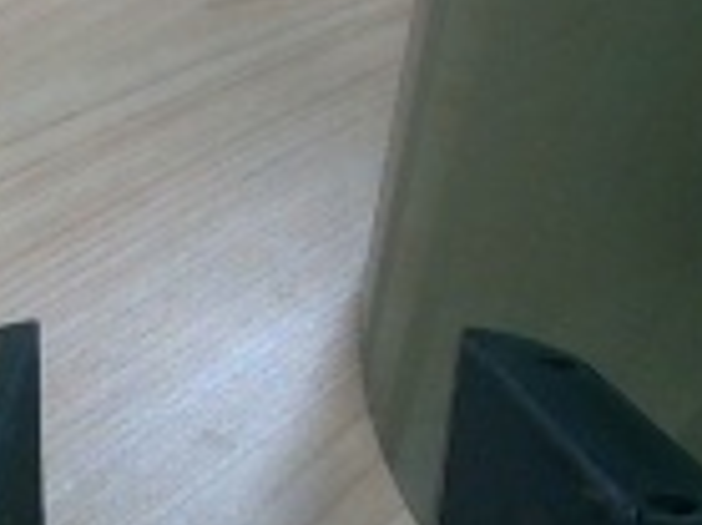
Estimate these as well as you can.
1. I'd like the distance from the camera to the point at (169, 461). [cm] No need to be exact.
18 centimetres.
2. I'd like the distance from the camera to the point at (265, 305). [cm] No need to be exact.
21 centimetres.
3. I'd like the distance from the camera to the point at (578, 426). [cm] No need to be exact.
9 centimetres.
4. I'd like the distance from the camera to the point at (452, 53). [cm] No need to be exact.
15 centimetres.
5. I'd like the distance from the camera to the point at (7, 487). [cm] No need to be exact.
8 centimetres.
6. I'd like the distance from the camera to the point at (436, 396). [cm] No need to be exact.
17 centimetres.
